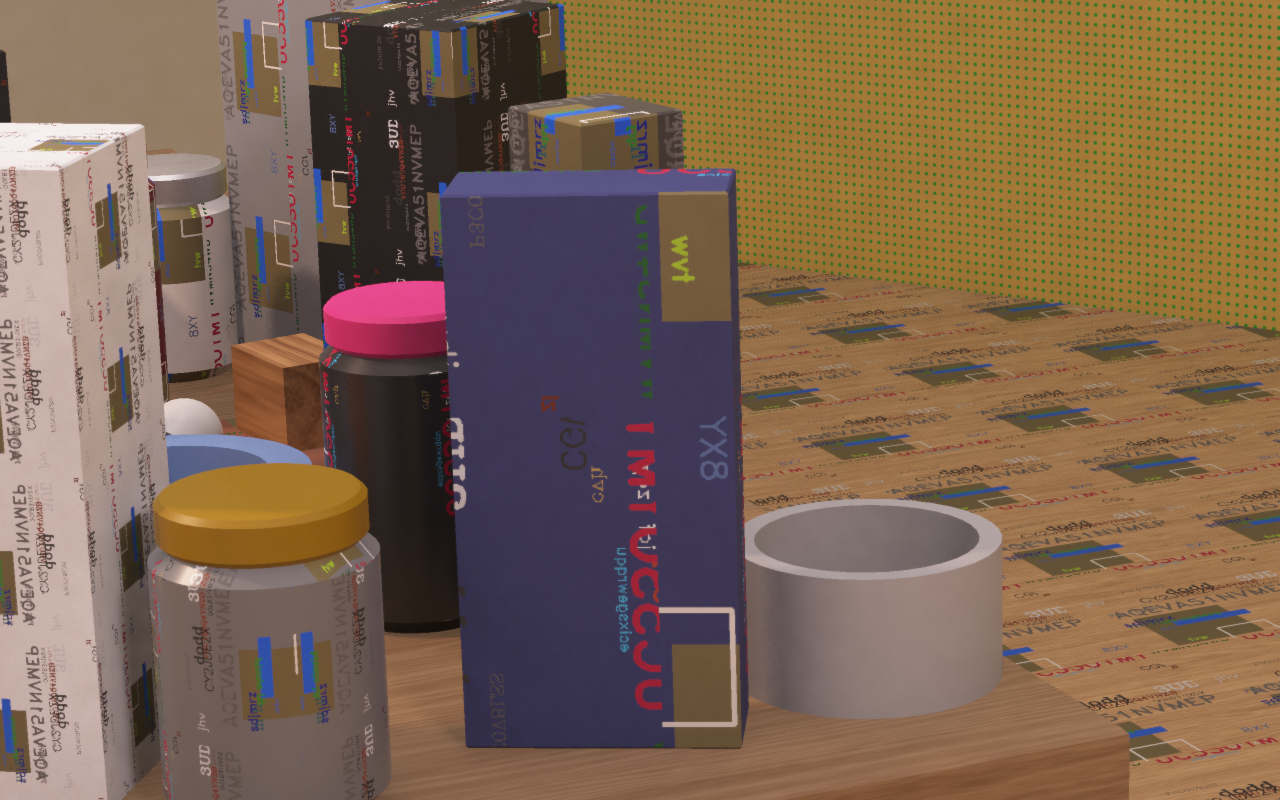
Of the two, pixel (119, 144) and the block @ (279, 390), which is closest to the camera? Pixel (119, 144)
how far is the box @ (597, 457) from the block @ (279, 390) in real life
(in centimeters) Approx. 39.3 centimeters
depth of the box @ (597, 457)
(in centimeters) Approx. 106.9 centimeters
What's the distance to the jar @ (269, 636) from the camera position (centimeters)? Approx. 101.1 centimeters
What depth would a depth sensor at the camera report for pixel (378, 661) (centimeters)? Approx. 104.0 centimeters
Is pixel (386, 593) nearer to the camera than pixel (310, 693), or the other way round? Pixel (310, 693)
